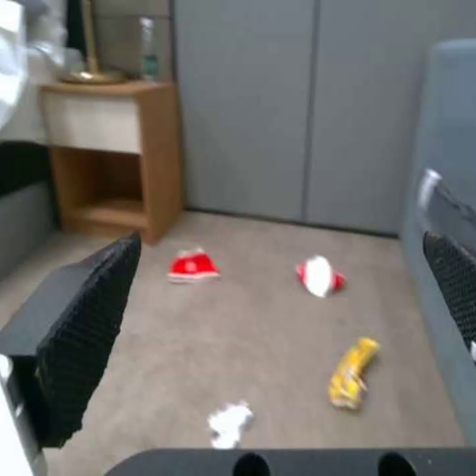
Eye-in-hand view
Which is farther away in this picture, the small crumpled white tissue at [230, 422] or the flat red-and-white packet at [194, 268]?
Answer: flat red-and-white packet
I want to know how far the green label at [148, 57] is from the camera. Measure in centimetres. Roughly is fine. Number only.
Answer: 120
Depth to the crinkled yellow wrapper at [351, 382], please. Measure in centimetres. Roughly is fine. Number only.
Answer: 71
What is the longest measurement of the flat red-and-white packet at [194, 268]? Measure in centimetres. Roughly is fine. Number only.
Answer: 15
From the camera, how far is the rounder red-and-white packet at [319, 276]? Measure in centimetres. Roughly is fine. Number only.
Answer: 104
